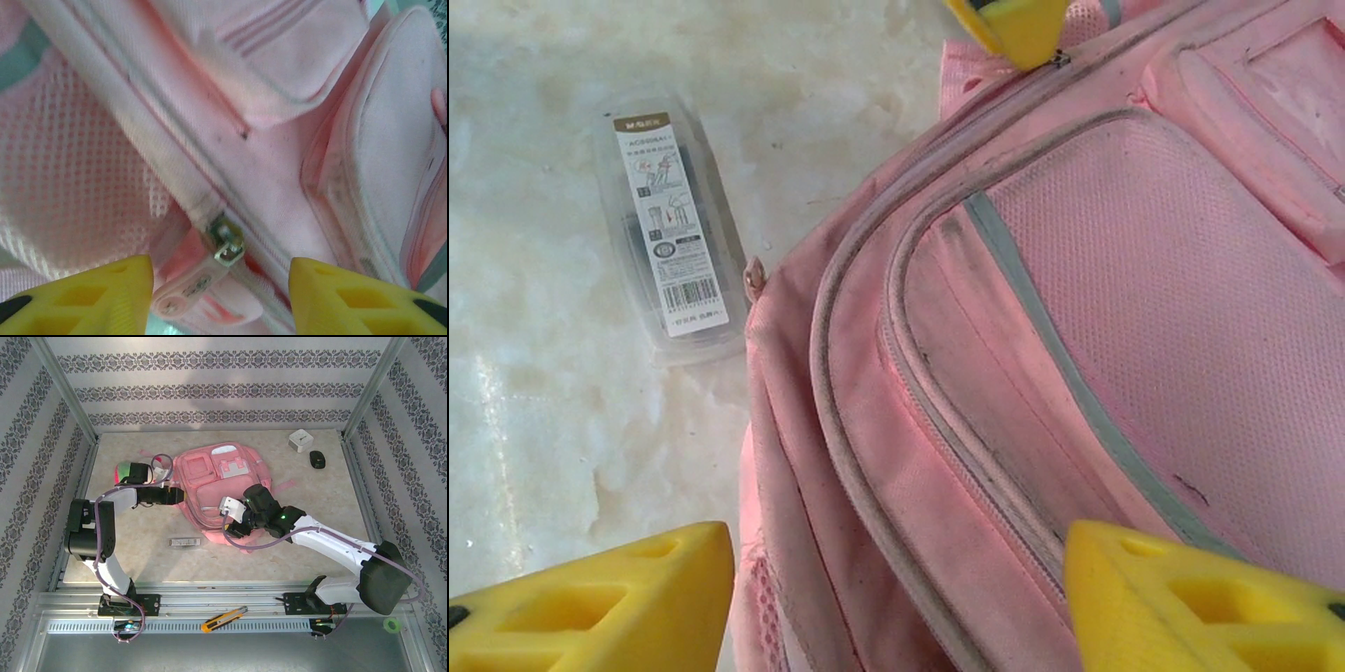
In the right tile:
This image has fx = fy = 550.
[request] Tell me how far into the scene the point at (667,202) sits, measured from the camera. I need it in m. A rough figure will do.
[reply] It's about 0.24 m away.
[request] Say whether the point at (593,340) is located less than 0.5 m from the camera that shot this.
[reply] Yep.
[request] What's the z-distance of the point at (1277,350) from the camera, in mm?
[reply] That's 178 mm.
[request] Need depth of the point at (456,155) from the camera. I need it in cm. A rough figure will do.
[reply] Maybe 25 cm.
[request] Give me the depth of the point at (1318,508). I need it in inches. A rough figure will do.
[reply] 6 in from the camera.
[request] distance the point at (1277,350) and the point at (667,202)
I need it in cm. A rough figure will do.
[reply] Best guess: 24 cm.
